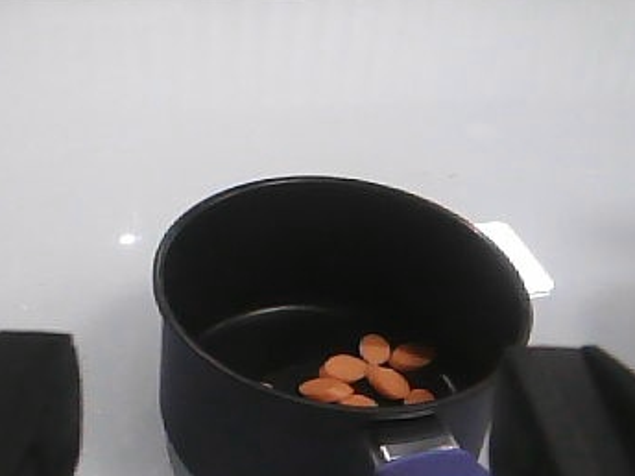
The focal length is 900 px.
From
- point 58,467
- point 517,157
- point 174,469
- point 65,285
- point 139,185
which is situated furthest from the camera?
point 517,157

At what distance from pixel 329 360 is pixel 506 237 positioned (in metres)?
0.192

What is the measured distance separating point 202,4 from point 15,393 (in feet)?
2.774

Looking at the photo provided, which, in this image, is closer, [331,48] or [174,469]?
[174,469]

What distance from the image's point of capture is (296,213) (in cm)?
47.5

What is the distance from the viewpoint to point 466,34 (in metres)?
0.907

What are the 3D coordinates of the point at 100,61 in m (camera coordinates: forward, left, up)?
(0.766, 0.186, 0.151)

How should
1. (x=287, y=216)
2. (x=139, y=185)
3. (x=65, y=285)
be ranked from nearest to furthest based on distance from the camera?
(x=287, y=216)
(x=65, y=285)
(x=139, y=185)

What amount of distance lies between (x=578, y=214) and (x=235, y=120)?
267mm

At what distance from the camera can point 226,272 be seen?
1.566 ft

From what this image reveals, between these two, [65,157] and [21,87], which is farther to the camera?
[21,87]

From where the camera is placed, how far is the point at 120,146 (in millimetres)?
653

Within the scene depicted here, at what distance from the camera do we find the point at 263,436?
0.364m

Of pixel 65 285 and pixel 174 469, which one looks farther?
pixel 65 285

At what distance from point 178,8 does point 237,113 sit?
22.2cm

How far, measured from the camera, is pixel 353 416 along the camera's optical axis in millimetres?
343

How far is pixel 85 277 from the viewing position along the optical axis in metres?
0.525

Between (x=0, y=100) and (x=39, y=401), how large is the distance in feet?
2.114

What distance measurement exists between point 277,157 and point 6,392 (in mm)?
576

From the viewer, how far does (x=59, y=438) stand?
10.0cm

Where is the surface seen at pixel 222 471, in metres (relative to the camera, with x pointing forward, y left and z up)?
(0.394, 0.041, -0.100)

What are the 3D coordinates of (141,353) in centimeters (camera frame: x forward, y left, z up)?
(47.8, 9.3, -6.1)

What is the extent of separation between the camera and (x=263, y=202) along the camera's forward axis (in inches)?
18.39
